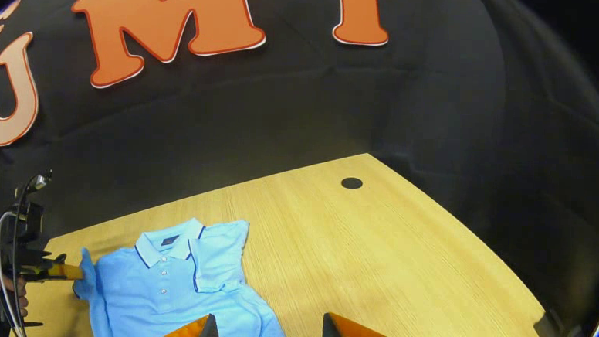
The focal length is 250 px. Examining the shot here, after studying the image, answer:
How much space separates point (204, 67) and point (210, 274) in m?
0.435

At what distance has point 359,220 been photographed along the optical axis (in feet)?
1.515

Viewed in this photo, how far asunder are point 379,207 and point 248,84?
0.394 metres

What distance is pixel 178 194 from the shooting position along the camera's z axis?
0.593 metres

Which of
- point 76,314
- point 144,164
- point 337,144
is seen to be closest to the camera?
point 76,314

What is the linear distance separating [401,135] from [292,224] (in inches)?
17.75

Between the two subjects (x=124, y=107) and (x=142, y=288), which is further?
(x=124, y=107)

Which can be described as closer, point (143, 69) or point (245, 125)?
point (143, 69)

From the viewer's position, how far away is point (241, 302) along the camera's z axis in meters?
0.290

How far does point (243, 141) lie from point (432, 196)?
0.608 meters

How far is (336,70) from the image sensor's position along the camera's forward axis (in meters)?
0.530

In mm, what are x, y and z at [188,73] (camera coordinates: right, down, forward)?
(-204, -224, 422)

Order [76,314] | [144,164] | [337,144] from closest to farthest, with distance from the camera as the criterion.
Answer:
[76,314] → [144,164] → [337,144]

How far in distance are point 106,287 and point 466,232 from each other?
28.08 inches

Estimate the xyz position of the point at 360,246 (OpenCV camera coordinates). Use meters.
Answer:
(0.109, 0.147, 0.395)

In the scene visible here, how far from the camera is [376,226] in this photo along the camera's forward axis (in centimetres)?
44.2

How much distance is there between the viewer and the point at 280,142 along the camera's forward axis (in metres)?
0.611

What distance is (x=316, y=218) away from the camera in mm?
481

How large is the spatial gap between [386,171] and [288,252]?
0.381 meters

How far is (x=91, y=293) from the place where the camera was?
278mm

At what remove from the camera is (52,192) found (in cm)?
40.5

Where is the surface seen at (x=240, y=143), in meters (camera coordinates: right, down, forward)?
(-0.137, -0.070, 0.573)

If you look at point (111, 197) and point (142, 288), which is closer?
point (142, 288)
